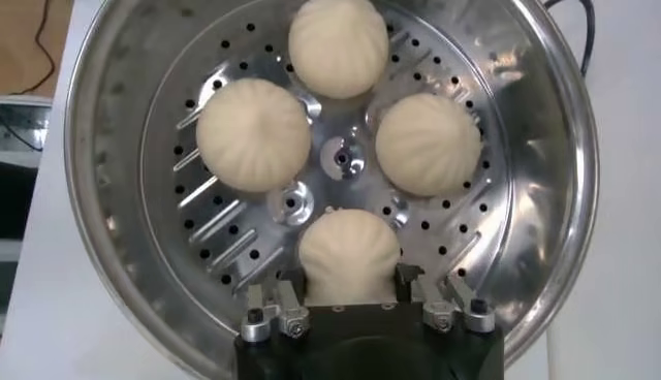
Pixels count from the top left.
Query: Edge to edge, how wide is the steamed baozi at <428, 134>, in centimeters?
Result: 6.9 cm
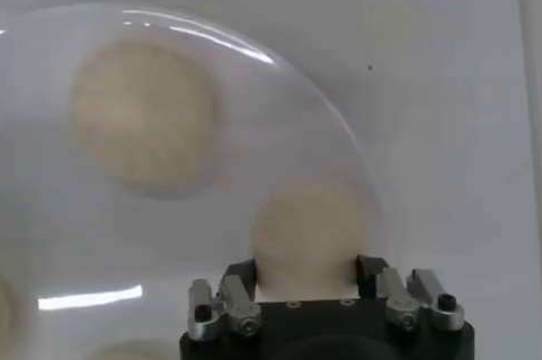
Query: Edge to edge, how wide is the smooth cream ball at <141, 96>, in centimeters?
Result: 8.5 cm
